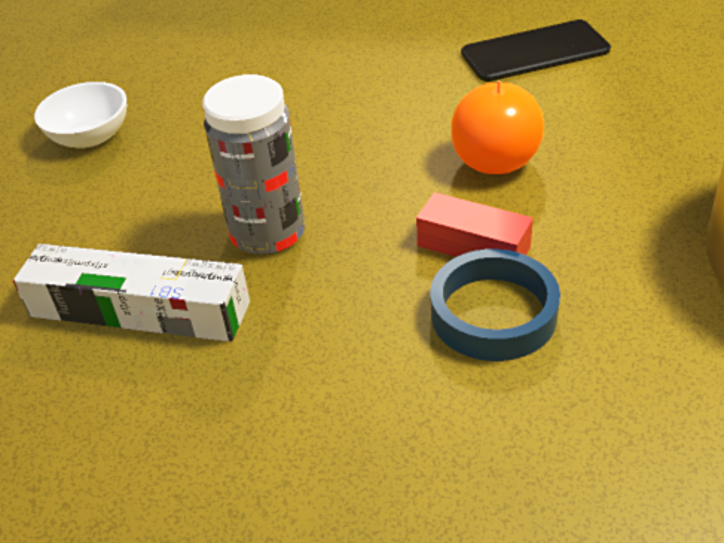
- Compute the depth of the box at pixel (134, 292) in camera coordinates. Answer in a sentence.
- Looking through the camera, the box at pixel (134, 292) is about 66.6cm away.
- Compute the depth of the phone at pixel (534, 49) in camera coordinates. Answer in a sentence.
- Looking through the camera, the phone at pixel (534, 49) is about 94.0cm away.
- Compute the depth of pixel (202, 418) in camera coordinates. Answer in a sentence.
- Looking through the camera, pixel (202, 418) is about 62.6cm away.
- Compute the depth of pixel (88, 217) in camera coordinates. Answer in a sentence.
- Looking through the camera, pixel (88, 217) is about 80.3cm away.
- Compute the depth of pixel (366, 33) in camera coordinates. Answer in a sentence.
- Looking through the camera, pixel (366, 33) is about 100.9cm away.
